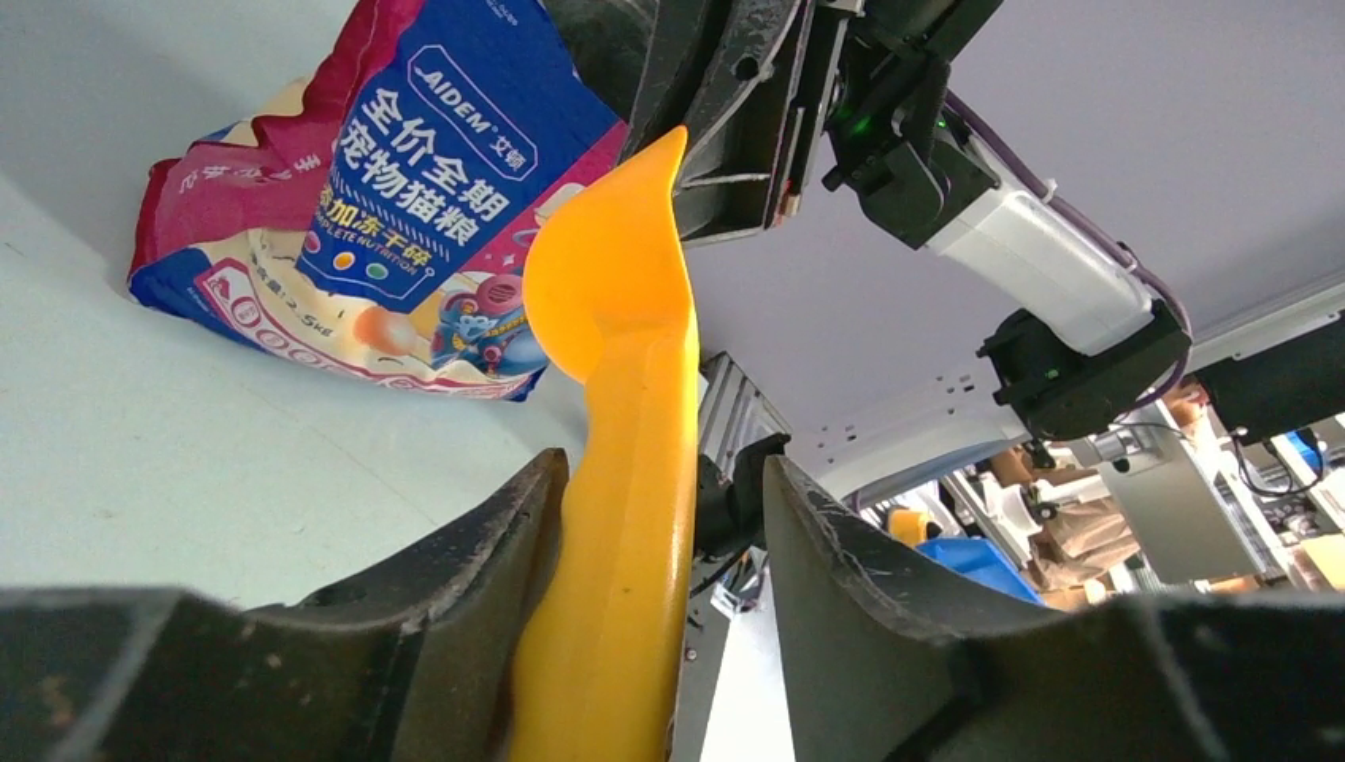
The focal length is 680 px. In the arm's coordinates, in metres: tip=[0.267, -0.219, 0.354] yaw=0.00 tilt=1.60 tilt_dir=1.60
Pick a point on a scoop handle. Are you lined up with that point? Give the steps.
Scoop handle: pixel (600, 646)
Going straight down, the gripper lands at: (178, 752)
Gap right in the image ≈ -0.029 m, after correcting for the viewing angle (in raw pixels, the point is right of the landing spot)
Gap up in the image ≈ -0.052 m, after correcting for the viewing angle (in raw pixels, the point is above the landing spot)
Image right, in the arm's axes = (cos(yaw), sin(yaw)) = (cos(0.00), sin(0.00)) = (1.000, 0.000)
Image up, in the arm's axes = (-sin(yaw), cos(yaw)) = (0.000, 1.000)
Move = gap right × image right + gap up × image up = -0.029 × (1.000, 0.000) + (-0.052) × (0.000, 1.000) = (-0.029, -0.052) m
Goal = tip + move = (0.267, -0.219) + (-0.029, -0.052) = (0.238, -0.271) m
Length of the move = √((-0.029)² + (-0.052)²) = 0.060 m
Lined up (within 0.02 m)? 0.060 ≥ 0.02, so no
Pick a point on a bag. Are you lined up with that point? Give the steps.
Bag: pixel (338, 226)
Going straight down, the gripper lands at: (178, 752)
Gap right in the image ≈ -0.063 m, after correcting for the viewing angle (in raw pixels, the point is right of the landing spot)
Gap up in the image ≈ 0.209 m
Image right, in the arm's axes = (cos(yaw), sin(yaw)) = (cos(0.00), sin(0.00)) = (1.000, 0.000)
Image up, in the arm's axes = (-sin(yaw), cos(yaw)) = (0.000, 1.000)
Move = gap right × image right + gap up × image up = -0.063 × (1.000, 0.000) + 0.209 × (0.000, 1.000) = (-0.063, 0.209) m
Goal = tip + move = (0.267, -0.219) + (-0.063, 0.209) = (0.204, -0.010) m
Length of the move = √((-0.063)² + 0.209²) = 0.218 m
Lined up (within 0.02 m)? 0.218 ≥ 0.02, so no
